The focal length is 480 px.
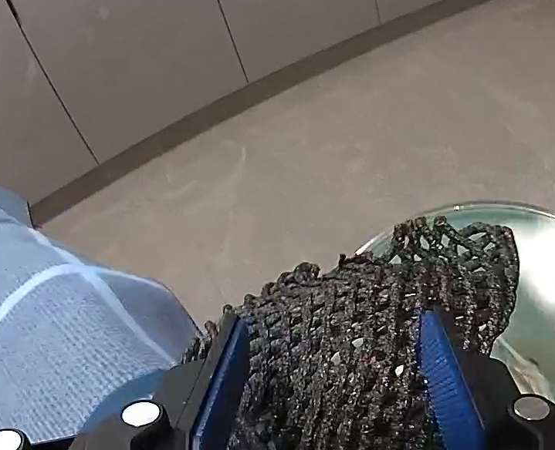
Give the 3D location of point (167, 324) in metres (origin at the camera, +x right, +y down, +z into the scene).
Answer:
(-0.060, 0.053, 0.247)

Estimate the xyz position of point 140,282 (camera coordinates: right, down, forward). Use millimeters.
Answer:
(-81, 34, 274)

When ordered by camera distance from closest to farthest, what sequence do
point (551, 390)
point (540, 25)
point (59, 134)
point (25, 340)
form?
point (25, 340) < point (551, 390) < point (59, 134) < point (540, 25)

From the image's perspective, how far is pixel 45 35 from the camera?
879 mm

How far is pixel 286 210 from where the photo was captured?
0.935 m

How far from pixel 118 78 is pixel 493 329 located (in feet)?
3.426

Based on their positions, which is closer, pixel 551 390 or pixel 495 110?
pixel 551 390

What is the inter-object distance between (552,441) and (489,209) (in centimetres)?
25.0

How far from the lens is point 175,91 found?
1095 millimetres

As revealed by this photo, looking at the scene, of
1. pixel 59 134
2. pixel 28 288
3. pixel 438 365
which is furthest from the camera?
pixel 59 134

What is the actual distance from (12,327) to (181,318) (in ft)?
0.324

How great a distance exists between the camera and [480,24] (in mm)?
1223

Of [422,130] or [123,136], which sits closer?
[422,130]

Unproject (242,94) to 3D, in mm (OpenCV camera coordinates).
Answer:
(-92, -330, 1178)

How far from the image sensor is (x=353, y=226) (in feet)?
2.825

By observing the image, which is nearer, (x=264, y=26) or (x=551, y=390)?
(x=551, y=390)

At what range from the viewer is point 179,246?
95.9 cm

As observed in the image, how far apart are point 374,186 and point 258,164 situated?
0.281m

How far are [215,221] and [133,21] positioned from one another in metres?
0.478

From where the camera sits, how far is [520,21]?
119.1cm

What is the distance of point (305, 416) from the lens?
4.98 inches

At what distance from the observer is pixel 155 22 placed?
3.182 ft

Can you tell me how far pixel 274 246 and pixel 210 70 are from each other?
0.488 metres
